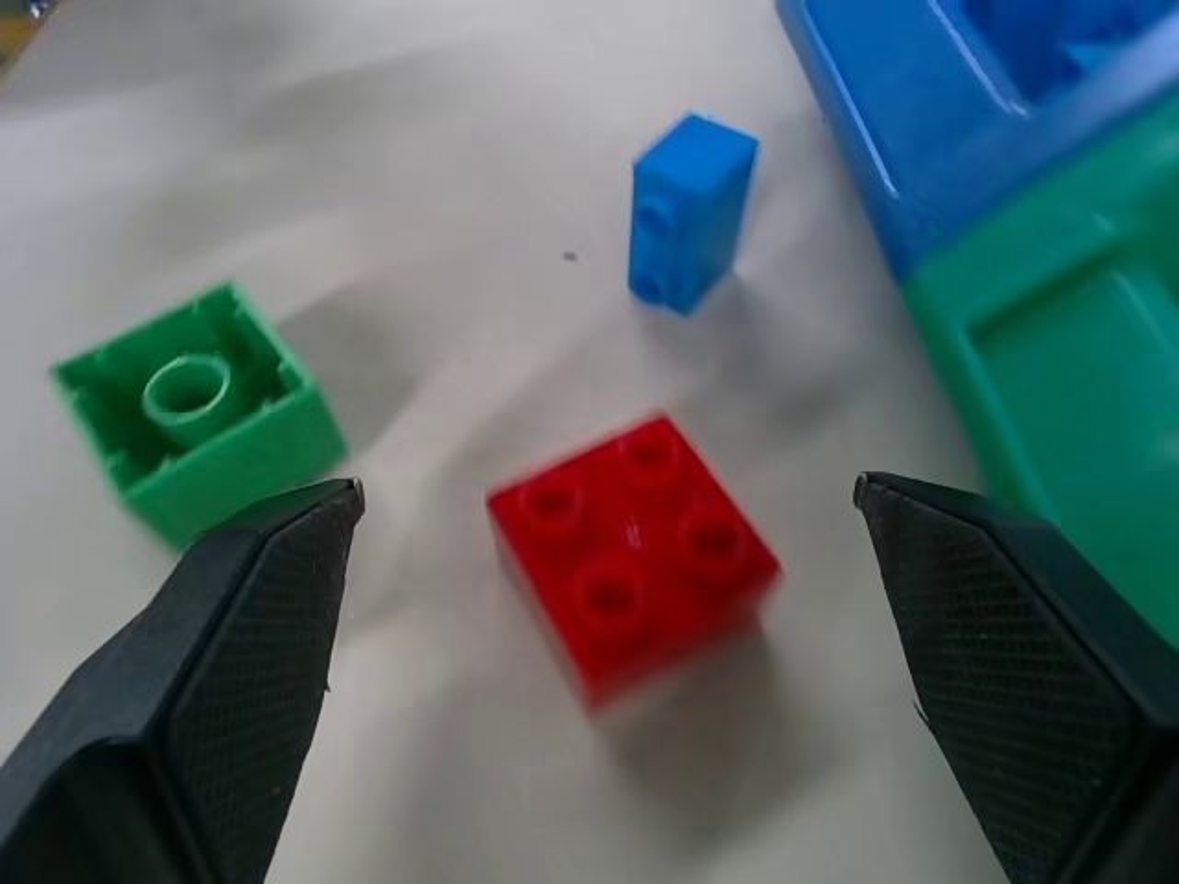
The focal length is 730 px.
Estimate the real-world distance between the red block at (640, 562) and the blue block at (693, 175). 7.6 cm.
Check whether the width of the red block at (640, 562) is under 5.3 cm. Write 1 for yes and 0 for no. 1
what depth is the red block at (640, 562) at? 10.6 cm.
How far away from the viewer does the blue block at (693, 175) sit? 13.8 cm.
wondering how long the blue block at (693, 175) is 3.8 cm.
